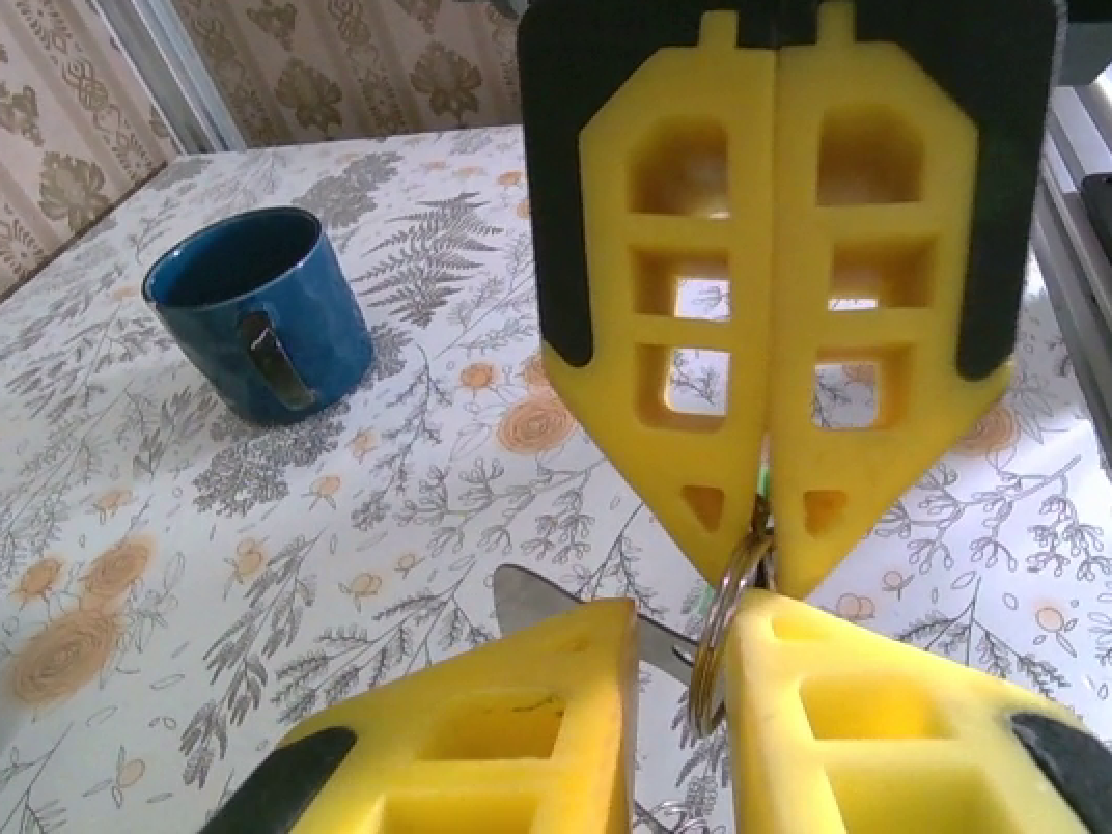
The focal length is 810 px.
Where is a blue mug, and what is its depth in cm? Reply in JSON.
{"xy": [254, 299], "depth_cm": 37.2}
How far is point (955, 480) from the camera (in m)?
0.335
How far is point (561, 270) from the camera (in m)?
0.087
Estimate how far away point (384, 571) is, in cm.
34.5
